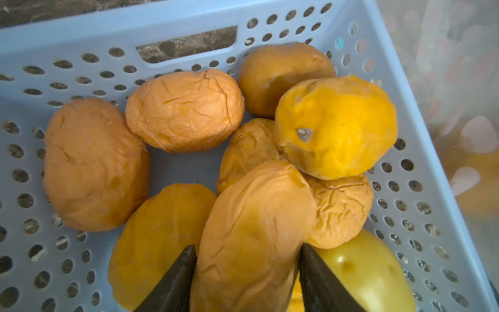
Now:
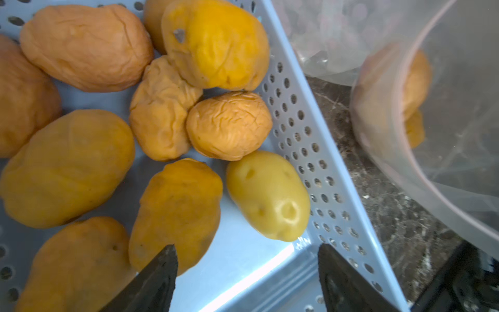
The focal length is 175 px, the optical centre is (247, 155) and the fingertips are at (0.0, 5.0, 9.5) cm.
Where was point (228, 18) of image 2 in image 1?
[369, 116]
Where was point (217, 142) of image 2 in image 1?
[322, 240]
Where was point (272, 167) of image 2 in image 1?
[374, 260]
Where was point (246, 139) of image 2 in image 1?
[351, 232]
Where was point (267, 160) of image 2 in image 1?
[367, 250]
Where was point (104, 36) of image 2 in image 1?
[206, 111]
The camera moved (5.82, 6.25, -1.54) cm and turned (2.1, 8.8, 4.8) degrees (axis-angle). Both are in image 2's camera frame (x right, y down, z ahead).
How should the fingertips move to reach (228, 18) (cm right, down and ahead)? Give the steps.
In image 1: (369, 116)
Lens distortion: small
Corrected for the turn = (369, 116) rotated by (-2.1, -8.8, -4.8) degrees = (329, 118)
Shift in x = 329 - 228 = 101 px
Pixels from centre = 329 - 247 = 82 px
Depth = (focal length × move right - pixels from centre × move ahead) / shift = (175 × 5.82 - 82 × (-1.54)) / 101 = (1018.5 - (-126.28)) / 101 = 1144.78 / 101 = 11.3 cm
Right of the camera ≈ -1.2 cm
Down from the camera ≈ -8.3 cm
Offset = (right, down, depth) - fingertips = (-1.2, -8.3, 11.3) - (0.0, 5.0, 9.5) = (-1.2, -13.3, 1.8) cm
Is that point where the fingertips would close? no
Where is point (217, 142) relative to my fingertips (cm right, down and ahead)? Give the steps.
In image 1: (322, 240)
Lens distortion: small
Corrected for the turn = (322, 240) rotated by (-2.1, -8.8, -4.8) degrees = (300, 238)
Shift in y = 238 - 142 = 96 px
Pixels from centre = 238 - 155 = 83 px
Depth = (focal length × move down - pixels from centre × move ahead) / shift = (175 × 6.25 - 83 × (-1.54)) / 96 = (1093.75 - (-127.82)) / 96 = 1221.57 / 96 = 12.7 cm
Right of the camera = (x - centre x) × depth / focal length = (217 - 247) × 12.7 / 175 = -2.2 cm
Down from the camera = (y - centre y) × depth / focal length = (142 - 155) × 12.7 / 175 = -0.9 cm
Offset = (right, down, depth) - fingertips = (-2.2, -0.9, 12.7) - (0.0, 5.0, 9.5) = (-2.2, -5.9, 3.2) cm
Is that point where the fingertips would close? no
